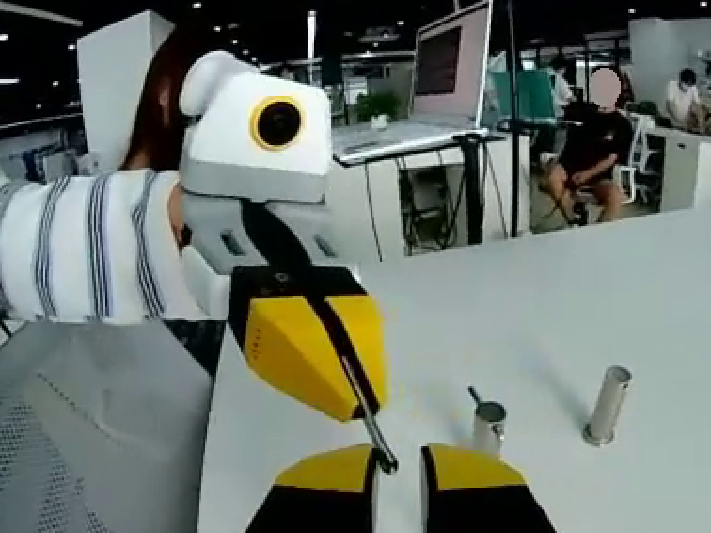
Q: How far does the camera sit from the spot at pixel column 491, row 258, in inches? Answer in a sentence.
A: Measured from the camera, the spot at pixel column 491, row 258 is 22.7in away.
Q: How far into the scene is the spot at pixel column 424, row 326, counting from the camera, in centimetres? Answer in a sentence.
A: The camera sees the spot at pixel column 424, row 326 at a depth of 43.2cm.
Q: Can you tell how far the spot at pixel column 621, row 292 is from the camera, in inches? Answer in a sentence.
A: Looking through the camera, the spot at pixel column 621, row 292 is about 17.1in away.
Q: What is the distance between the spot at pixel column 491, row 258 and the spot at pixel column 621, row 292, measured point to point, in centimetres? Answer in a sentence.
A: A string stretched from the spot at pixel column 491, row 258 to the spot at pixel column 621, row 292 would measure 20.4cm.
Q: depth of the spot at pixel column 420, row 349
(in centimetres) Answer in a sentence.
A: The distance between the lens and the spot at pixel column 420, row 349 is 39.7cm.
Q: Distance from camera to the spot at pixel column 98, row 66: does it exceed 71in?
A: Yes.
